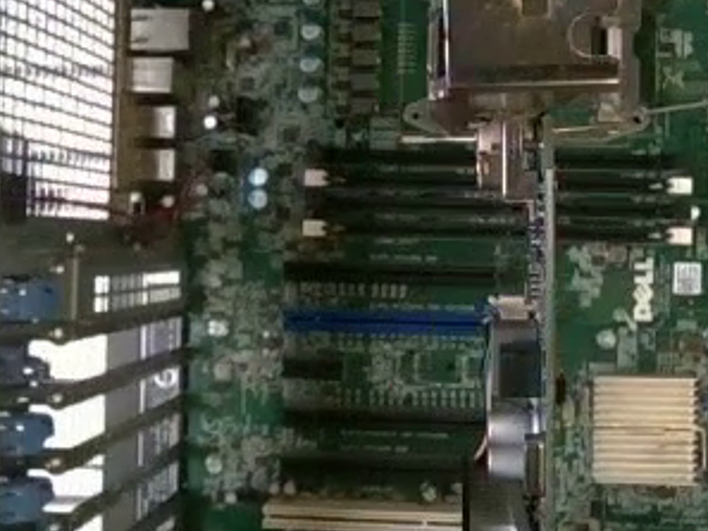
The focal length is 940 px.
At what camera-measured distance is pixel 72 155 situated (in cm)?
32.3

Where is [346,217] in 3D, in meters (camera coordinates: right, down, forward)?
(-0.002, -0.020, 0.395)

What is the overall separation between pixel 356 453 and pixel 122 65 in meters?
0.185

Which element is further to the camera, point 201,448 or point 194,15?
point 201,448

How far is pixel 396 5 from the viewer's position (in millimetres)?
393

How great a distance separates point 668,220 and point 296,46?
172mm

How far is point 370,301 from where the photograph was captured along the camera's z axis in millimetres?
397

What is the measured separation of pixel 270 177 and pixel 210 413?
4.08 inches

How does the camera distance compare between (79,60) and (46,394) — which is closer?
(46,394)

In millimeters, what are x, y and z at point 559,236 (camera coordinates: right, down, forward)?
(85, -12, 383)

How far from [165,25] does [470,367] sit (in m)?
0.187

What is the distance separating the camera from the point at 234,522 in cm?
40.8

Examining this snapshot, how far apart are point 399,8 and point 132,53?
111 mm

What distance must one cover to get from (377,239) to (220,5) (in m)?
0.121

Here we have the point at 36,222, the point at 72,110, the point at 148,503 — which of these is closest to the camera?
the point at 36,222

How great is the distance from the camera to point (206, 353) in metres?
0.409

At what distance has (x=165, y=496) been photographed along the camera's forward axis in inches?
15.46

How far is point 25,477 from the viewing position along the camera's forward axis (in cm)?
28.9

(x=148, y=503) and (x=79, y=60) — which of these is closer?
(x=79, y=60)

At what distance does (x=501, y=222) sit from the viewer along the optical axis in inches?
15.20

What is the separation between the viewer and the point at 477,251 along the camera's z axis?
390 mm

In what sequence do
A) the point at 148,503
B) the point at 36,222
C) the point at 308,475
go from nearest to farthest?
the point at 36,222 → the point at 148,503 → the point at 308,475

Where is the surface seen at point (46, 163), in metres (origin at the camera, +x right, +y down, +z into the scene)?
(-0.096, -0.032, 0.302)
